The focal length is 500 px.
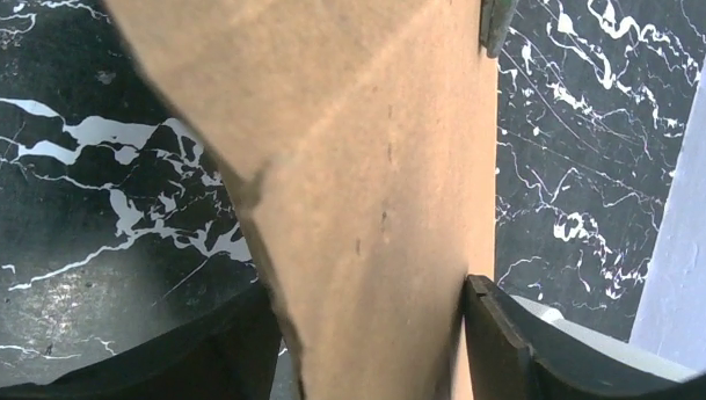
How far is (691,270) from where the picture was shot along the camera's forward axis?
0.480 meters

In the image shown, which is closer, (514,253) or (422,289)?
(422,289)

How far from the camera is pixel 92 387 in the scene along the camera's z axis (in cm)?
6.7

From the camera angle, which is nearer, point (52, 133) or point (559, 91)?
point (52, 133)

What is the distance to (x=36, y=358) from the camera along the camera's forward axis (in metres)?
0.203

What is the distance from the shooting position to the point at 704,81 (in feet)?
1.648

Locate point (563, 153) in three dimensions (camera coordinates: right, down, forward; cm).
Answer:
(16.6, -3.7, 38.4)

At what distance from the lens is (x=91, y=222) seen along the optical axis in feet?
0.681

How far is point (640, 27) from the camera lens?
1.374 feet

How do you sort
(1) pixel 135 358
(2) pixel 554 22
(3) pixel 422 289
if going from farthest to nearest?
1. (2) pixel 554 22
2. (3) pixel 422 289
3. (1) pixel 135 358

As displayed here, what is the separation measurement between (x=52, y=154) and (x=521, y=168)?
28.2 centimetres

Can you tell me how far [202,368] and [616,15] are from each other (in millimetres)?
429

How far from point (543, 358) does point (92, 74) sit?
0.630ft

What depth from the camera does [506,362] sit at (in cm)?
8.9

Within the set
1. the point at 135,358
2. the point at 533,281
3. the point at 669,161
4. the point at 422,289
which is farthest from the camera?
the point at 669,161

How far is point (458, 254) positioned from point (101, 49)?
0.158m

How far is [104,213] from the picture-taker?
0.210 m

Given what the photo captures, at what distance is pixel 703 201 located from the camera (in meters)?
0.483

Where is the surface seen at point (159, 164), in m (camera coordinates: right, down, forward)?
(-0.080, -0.015, 0.218)

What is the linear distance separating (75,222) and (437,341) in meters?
0.154

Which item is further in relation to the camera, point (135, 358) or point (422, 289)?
point (422, 289)

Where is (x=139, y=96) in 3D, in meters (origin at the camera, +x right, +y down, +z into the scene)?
(-0.085, -0.041, 0.211)

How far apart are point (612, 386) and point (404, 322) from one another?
0.154ft
